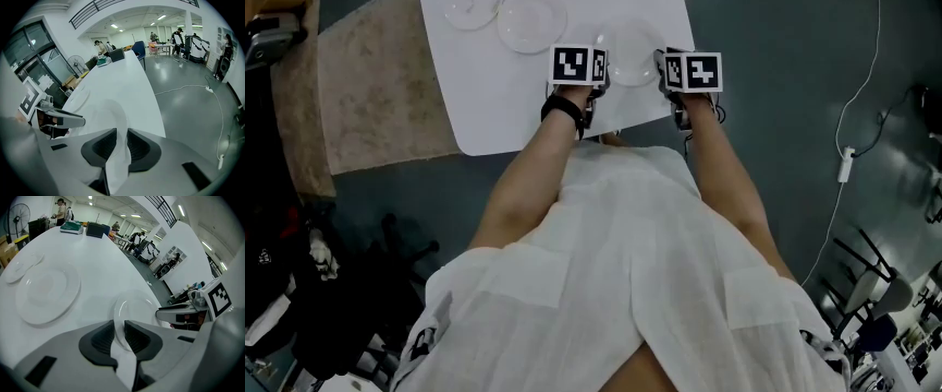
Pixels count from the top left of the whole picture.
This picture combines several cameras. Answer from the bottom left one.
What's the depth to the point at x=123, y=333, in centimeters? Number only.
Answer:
12
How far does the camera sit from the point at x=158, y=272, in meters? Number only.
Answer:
2.78
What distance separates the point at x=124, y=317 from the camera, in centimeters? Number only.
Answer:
13
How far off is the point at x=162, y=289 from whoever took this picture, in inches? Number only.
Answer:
96
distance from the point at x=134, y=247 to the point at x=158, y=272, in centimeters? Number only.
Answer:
170
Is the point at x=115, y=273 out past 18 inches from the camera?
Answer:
Nope.
